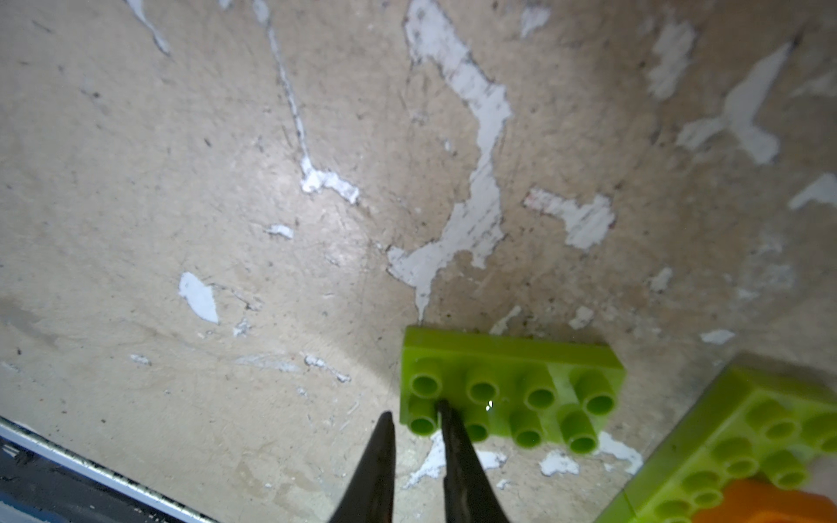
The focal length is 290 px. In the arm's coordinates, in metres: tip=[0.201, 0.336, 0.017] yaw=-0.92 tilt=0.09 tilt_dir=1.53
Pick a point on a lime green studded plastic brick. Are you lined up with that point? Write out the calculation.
Lime green studded plastic brick: at (530, 391)
Spot straight below the gripper: (418, 428)
Error right in the image: about 0.031 m
Error up in the image: about 0.022 m
Image right, in the arm's axes = (cos(yaw), sin(yaw)) = (cos(-0.92), sin(-0.92)) = (0.606, -0.796)
Image up, in the arm's axes = (-sin(yaw), cos(yaw)) = (0.796, 0.606)
Move = error right * image right + error up * image up = 0.031 * (0.606, -0.796) + 0.022 * (0.796, 0.606) = (0.036, -0.011) m
New position = tip + move = (0.201, 0.336) + (0.036, -0.011) = (0.237, 0.325) m
Distance to move = sqrt(0.036^2 + (-0.011)^2) = 0.038 m
Lined up (within 0.02 m)? 0.038 >= 0.02, so no
